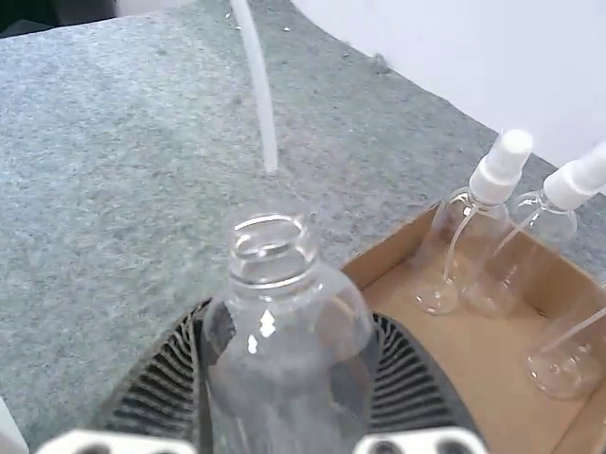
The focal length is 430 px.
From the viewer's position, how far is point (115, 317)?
293 millimetres

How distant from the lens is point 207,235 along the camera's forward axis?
1.158ft

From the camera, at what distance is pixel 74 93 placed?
1.531 feet

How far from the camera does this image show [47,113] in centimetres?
43.6

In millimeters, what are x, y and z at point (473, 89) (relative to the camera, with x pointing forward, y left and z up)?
(500, -189, 162)

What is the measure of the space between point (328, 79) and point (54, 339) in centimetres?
42.1

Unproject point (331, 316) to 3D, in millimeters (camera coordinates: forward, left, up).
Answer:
(112, -5, -23)

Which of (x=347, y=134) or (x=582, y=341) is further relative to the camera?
(x=347, y=134)

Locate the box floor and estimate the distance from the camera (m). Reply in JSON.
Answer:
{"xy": [445, 323], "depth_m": 0.316}

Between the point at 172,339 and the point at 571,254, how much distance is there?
0.373 meters

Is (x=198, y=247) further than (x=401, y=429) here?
Yes

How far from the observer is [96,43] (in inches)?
21.53

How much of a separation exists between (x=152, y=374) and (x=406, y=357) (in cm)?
5.7

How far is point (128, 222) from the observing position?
0.352 m

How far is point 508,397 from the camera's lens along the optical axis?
0.283m

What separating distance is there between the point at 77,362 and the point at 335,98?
15.35 inches

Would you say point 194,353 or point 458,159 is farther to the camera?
point 458,159

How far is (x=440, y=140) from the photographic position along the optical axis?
1.576 ft

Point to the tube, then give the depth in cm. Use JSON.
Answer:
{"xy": [258, 85], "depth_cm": 52.3}
